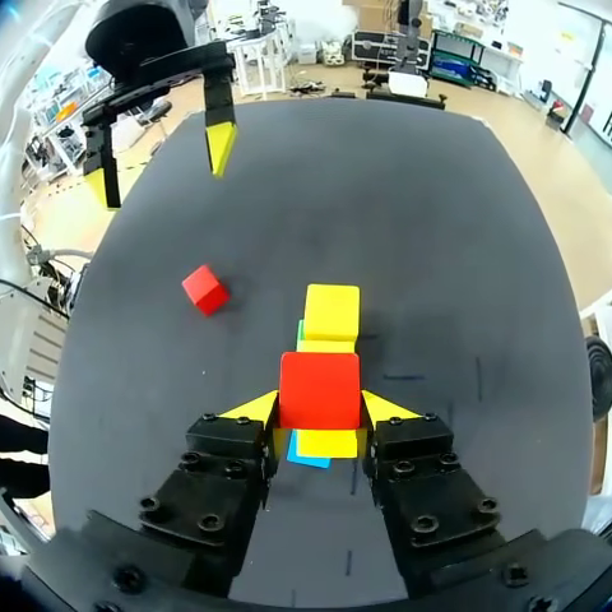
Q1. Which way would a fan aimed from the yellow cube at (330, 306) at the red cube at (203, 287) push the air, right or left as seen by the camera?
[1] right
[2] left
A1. [2]

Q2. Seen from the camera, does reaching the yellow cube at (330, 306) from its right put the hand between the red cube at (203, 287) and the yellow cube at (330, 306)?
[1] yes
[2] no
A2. [2]

